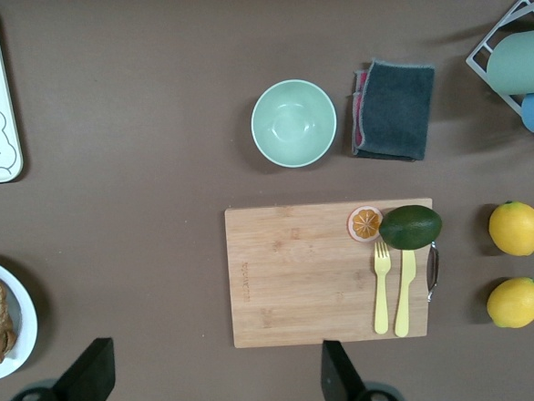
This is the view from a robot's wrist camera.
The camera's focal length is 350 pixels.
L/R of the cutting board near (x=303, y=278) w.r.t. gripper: right
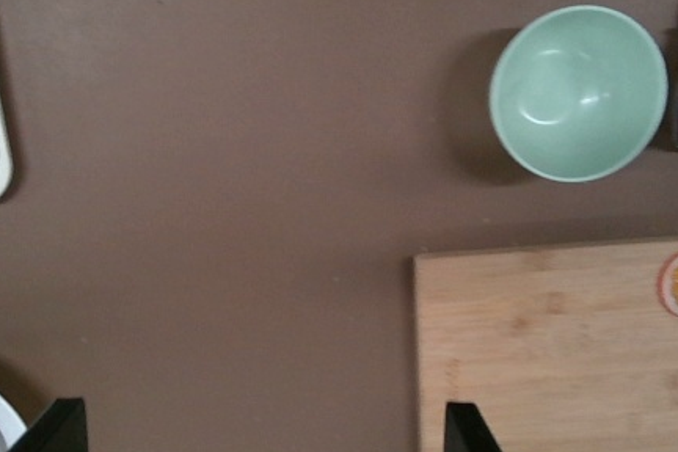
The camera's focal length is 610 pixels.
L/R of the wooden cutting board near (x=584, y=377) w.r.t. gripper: right
